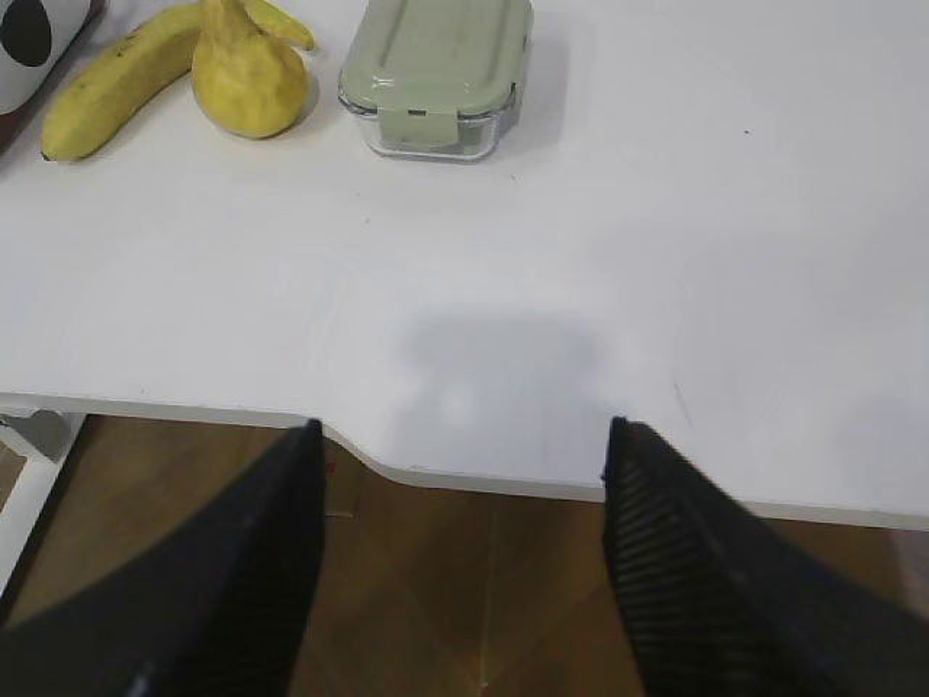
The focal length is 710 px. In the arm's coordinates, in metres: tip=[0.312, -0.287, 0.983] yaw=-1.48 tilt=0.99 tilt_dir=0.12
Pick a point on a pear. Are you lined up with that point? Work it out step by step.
Pear: pixel (250, 76)
Going straight down, the gripper lands at: (473, 645)
Error right in the picture ≈ -0.123 m
Error up in the picture ≈ 0.304 m
Picture right, in the arm's axes = (cos(yaw), sin(yaw)) = (cos(-1.48), sin(-1.48)) = (0.091, -0.996)
Picture up, in the arm's axes = (-sin(yaw), cos(yaw)) = (0.996, 0.091)
Move = error right × picture right + error up × picture up = -0.123 × (0.091, -0.996) + 0.304 × (0.996, 0.091) = (0.292, 0.150) m
New position = tip + move = (0.312, -0.287) + (0.292, 0.150) = (0.604, -0.137) m
Distance to move = √(0.292² + 0.150²) = 0.328 m
Lined up (within 0.02 m)? 0.328 ≥ 0.02, so no
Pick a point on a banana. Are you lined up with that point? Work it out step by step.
Banana: pixel (153, 57)
Going straight down, the gripper lands at: (473, 645)
Error right in the picture ≈ -0.201 m
Error up in the picture ≈ 0.356 m
Picture right, in the arm's axes = (cos(yaw), sin(yaw)) = (cos(-1.48), sin(-1.48)) = (0.091, -0.996)
Picture up, in the arm's axes = (-sin(yaw), cos(yaw)) = (0.996, 0.091)
Move = error right × picture right + error up × picture up = -0.201 × (0.091, -0.996) + 0.356 × (0.996, 0.091) = (0.336, 0.233) m
New position = tip + move = (0.312, -0.287) + (0.336, 0.233) = (0.648, -0.054) m
Distance to move = √(0.336² + 0.233²) = 0.409 m
Lined up (within 0.02 m)? 0.409 ≥ 0.02, so no
